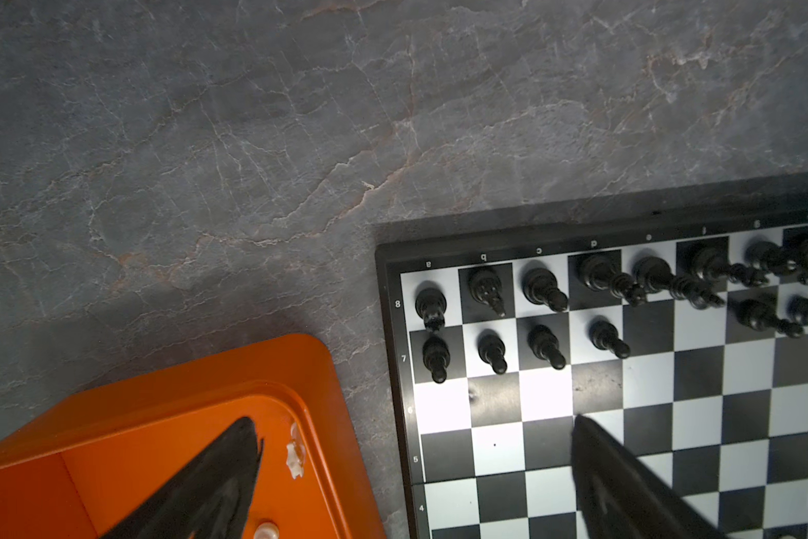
Which side of the image would the orange tray seen at (71,473) move toward on its way to the checkered board seen at (715,402), the left or the right?

right

What's the vertical direction in the image for the gripper to retreat from the orange tray seen at (71,473)?

up

